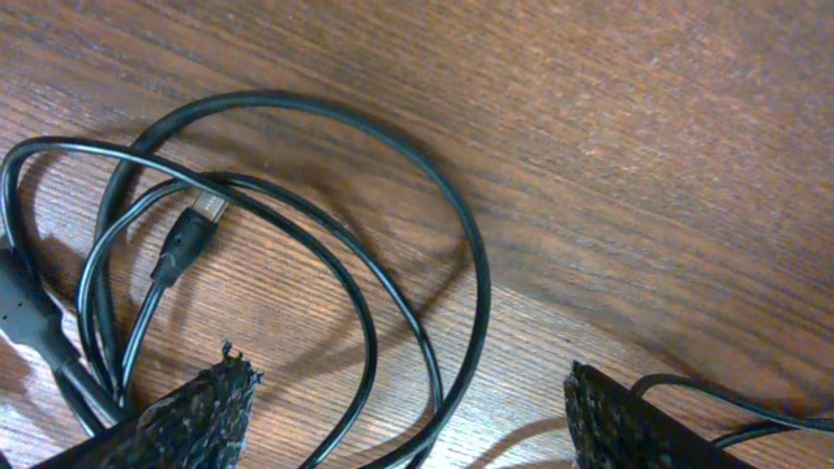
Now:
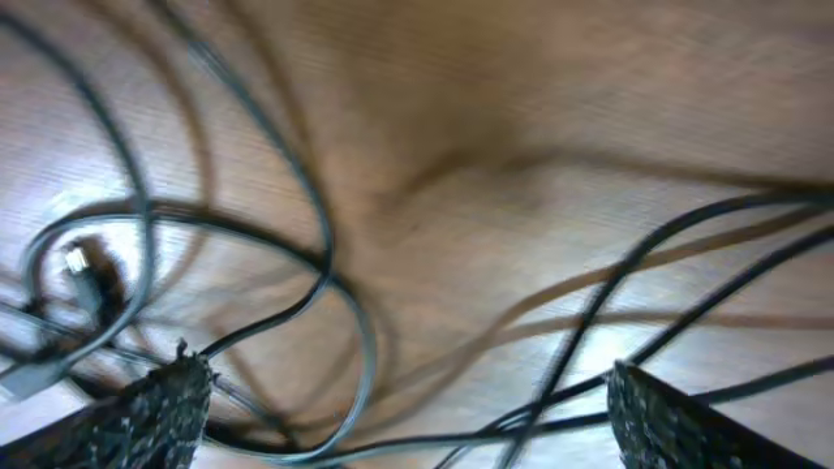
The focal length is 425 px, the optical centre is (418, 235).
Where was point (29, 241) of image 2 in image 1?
out of view
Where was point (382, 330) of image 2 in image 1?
out of view
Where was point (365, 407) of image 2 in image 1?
out of view
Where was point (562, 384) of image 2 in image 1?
out of view
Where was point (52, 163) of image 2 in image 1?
out of view
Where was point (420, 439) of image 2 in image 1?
out of view
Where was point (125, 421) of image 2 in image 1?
on the gripper
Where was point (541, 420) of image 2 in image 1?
out of view
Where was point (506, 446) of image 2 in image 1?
out of view
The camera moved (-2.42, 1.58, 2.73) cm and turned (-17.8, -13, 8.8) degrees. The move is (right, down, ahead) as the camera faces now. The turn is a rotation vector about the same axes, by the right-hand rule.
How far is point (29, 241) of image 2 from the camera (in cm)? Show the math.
Same point in image 1: out of view, so can't triangulate
Depth by eye: about 13.0 cm
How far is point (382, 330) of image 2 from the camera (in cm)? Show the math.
Same point in image 1: out of view, so can't triangulate
Depth by eye: about 13.7 cm
